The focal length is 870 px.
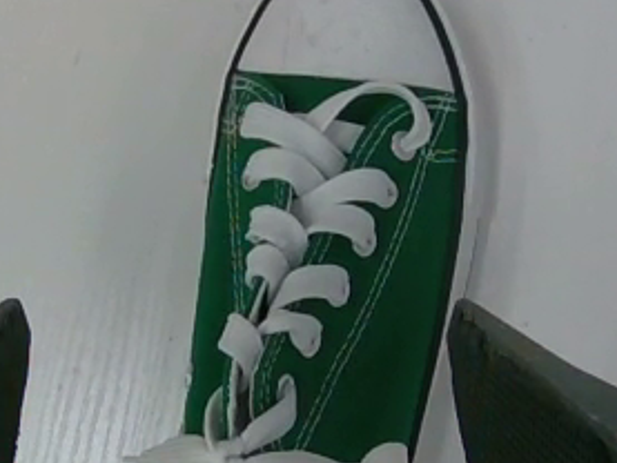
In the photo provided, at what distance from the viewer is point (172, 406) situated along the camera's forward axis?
299 mm

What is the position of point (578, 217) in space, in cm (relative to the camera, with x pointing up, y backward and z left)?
(0.5, -30.3, -9.1)

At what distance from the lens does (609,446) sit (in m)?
0.088

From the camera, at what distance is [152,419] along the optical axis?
299mm

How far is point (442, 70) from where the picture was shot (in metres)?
0.285

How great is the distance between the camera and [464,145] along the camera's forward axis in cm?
28.2

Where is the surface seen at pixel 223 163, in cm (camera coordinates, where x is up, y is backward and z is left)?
(2.1, -27.3, 2.7)

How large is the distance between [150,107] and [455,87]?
0.115 meters

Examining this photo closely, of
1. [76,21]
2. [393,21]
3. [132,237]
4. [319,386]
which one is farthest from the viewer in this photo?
[76,21]

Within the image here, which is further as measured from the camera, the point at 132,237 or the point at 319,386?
the point at 132,237

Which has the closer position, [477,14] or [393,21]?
[393,21]

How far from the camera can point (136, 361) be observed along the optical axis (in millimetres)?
304

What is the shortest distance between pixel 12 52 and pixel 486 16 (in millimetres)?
184

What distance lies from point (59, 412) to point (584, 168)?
20.2 centimetres

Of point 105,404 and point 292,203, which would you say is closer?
point 292,203

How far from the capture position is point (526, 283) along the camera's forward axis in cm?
29.9

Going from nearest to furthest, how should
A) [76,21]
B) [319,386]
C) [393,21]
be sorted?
[319,386] < [393,21] < [76,21]

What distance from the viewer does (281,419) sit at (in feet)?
0.746

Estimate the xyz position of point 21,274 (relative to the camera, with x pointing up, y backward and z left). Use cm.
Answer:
(-1.6, -31.5, 10.6)

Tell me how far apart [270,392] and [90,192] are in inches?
5.06

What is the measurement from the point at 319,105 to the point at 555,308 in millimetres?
105

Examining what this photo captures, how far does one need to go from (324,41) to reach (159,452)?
0.138 metres

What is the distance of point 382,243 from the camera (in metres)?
0.262
